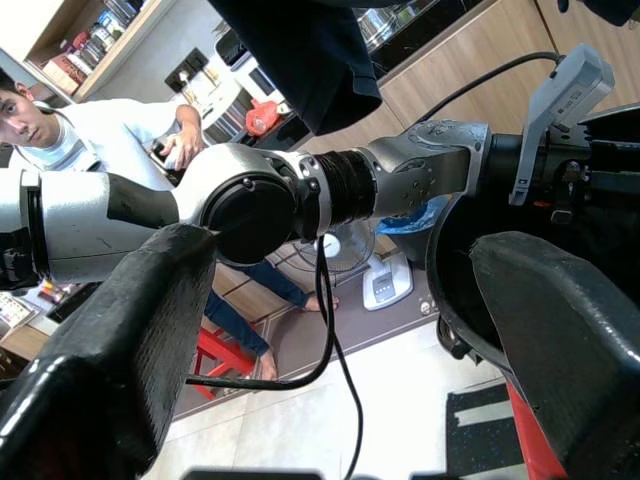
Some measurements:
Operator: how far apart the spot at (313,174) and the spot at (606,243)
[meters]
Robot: 0.282 m.
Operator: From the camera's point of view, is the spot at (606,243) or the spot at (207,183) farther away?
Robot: The spot at (606,243).
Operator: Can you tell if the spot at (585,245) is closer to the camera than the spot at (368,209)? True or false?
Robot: False.
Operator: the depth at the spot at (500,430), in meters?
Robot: 0.854 m.
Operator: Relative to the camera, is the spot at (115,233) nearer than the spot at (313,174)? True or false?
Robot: True.
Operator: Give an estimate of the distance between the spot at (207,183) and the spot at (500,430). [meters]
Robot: 0.883 m.
